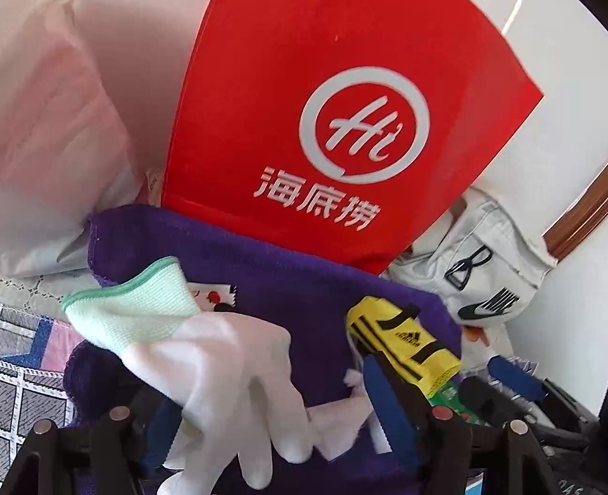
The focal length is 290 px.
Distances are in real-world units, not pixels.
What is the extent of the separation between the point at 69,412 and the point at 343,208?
244 millimetres

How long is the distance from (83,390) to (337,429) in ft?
0.536

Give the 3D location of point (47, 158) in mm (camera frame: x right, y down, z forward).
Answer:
(-127, -51, 97)

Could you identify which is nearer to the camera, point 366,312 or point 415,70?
point 415,70

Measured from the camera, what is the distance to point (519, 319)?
551mm

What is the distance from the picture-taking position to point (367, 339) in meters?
0.228

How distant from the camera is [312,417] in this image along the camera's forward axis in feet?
0.584

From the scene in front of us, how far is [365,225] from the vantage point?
23.6 cm

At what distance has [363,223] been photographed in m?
0.234

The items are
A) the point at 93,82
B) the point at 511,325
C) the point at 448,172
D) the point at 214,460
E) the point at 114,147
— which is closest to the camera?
the point at 214,460

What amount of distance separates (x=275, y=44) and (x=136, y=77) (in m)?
0.162

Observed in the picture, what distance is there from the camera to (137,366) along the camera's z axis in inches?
3.23

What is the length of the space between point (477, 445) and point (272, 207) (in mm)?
193

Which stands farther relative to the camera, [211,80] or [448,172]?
[448,172]

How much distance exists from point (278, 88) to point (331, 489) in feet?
0.880

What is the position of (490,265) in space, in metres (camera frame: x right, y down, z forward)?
(0.228, 0.015, 0.297)

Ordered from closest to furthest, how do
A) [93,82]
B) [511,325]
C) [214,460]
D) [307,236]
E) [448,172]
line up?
1. [214,460]
2. [93,82]
3. [448,172]
4. [307,236]
5. [511,325]

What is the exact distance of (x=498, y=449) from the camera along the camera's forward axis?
0.182ft

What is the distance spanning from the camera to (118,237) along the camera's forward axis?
0.518 ft

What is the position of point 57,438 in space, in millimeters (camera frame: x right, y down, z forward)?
(-74, 56, 48)

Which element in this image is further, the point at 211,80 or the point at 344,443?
the point at 344,443

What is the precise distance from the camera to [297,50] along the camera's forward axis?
0.426 ft

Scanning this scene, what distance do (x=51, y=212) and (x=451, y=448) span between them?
209 mm
